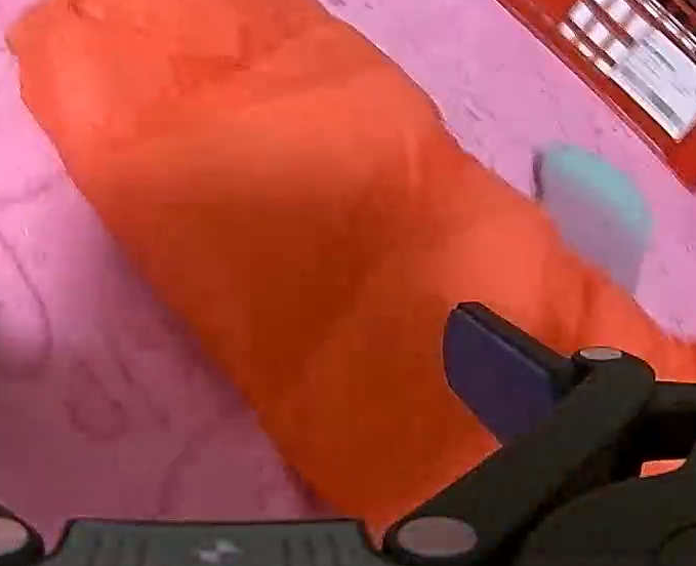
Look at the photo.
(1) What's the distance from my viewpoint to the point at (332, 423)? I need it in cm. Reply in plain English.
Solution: By my estimate, the point at (332, 423) is 17.4 cm from the camera.
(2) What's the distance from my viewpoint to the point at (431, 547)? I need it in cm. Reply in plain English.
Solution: By my estimate, the point at (431, 547) is 6.7 cm from the camera.
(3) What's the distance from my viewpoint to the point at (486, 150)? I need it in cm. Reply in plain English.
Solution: By my estimate, the point at (486, 150) is 31.5 cm from the camera.
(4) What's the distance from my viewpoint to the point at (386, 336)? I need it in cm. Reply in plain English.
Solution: By my estimate, the point at (386, 336) is 18.2 cm from the camera.
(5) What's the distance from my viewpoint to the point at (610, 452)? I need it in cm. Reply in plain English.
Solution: By my estimate, the point at (610, 452) is 8.5 cm from the camera.
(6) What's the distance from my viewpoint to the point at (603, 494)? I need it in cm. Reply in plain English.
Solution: By my estimate, the point at (603, 494) is 7.1 cm from the camera.
